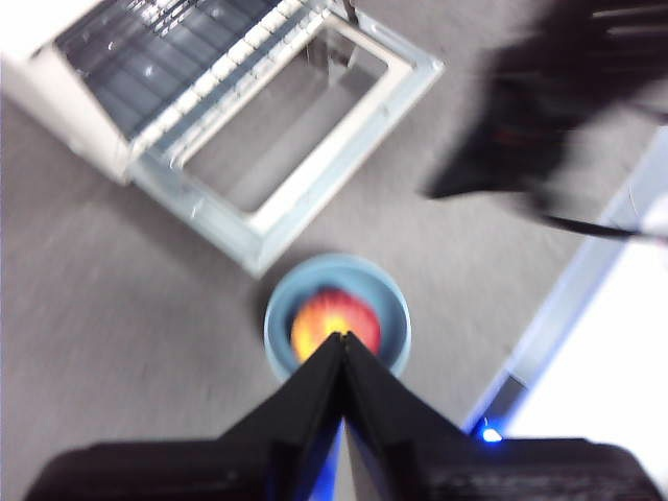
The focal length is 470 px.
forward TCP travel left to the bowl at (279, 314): 24.6 centimetres.
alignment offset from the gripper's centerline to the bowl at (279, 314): Left by 5.4 centimetres, then down by 12.1 centimetres.
